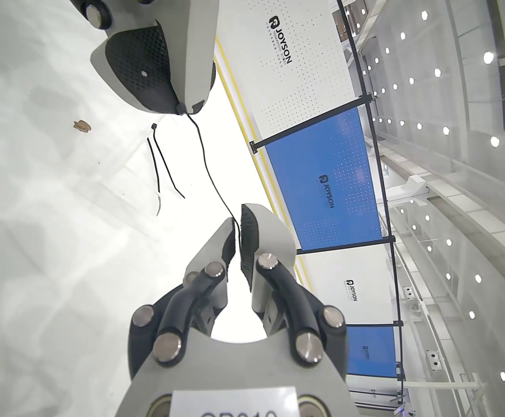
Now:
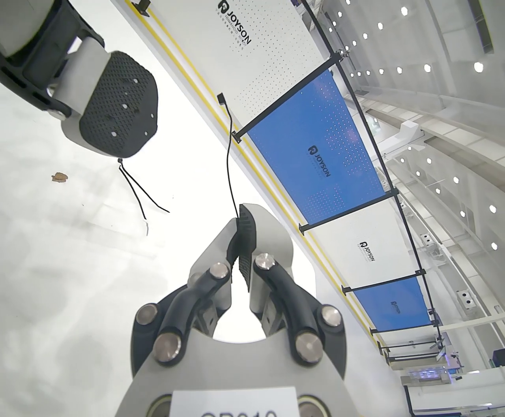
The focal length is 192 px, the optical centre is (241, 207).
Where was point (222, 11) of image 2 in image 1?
[272, 26]
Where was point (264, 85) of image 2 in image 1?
[291, 105]
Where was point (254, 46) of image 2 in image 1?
[293, 67]
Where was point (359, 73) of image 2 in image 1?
[380, 119]
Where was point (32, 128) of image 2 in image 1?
[70, 66]
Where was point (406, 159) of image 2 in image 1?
[406, 211]
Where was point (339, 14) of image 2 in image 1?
[376, 60]
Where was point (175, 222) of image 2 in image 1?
[187, 210]
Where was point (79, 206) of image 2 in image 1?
[95, 163]
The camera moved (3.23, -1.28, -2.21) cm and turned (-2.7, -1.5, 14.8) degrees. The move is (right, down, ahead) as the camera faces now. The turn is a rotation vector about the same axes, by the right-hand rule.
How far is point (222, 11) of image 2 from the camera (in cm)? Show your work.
Match in image 1: (272, 26)
Lens distortion: too large to triangulate
Estimated depth ~ 146.4 cm
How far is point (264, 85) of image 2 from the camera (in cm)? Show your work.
Match in image 1: (291, 105)
Lens distortion: too large to triangulate
Estimated depth ~ 170.3 cm
